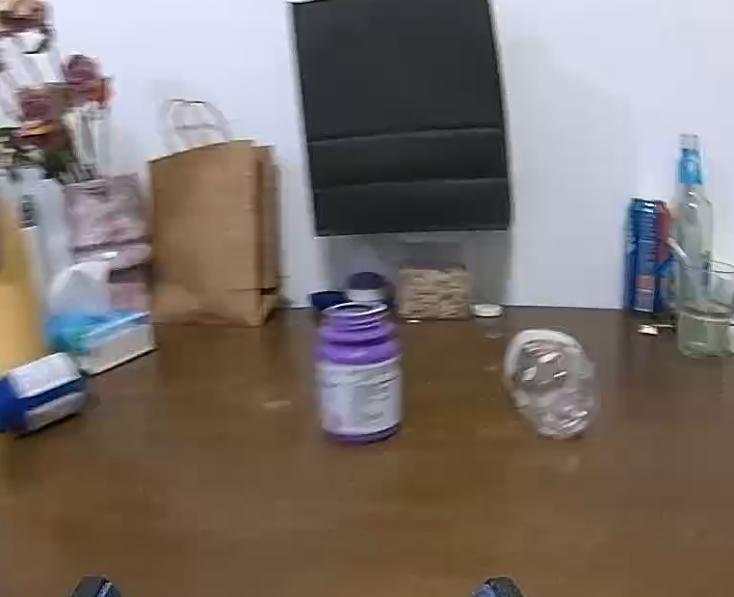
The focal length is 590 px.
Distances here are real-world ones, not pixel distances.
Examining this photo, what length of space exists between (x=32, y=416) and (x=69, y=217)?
0.452 metres

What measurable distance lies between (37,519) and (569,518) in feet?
1.186

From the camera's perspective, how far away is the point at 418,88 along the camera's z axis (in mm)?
702

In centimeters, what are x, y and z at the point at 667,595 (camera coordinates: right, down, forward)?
(16.3, 14.5, 25.5)

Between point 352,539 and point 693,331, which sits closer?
point 352,539

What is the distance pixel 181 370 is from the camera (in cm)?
64.7

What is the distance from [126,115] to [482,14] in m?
0.573

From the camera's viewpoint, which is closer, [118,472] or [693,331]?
[118,472]

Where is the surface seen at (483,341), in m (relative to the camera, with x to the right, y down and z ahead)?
(0.136, 0.048, 0.692)

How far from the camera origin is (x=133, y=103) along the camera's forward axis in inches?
34.83

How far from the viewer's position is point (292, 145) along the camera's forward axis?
86.7 centimetres

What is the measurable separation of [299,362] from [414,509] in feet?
1.055

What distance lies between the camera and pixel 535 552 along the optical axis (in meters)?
0.303

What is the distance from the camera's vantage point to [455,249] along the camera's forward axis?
30.29 inches

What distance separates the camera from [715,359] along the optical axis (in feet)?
2.004

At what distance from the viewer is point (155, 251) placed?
887 millimetres

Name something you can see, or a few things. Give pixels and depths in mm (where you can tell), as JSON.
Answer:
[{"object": "brown table", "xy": [307, 543], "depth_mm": 323}, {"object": "upright purple bottle", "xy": [357, 374], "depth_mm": 434}, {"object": "glass", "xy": [709, 309]}, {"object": "clear patterned cup", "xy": [550, 384]}]

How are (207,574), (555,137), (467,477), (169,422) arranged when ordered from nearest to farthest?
(207,574) → (467,477) → (169,422) → (555,137)
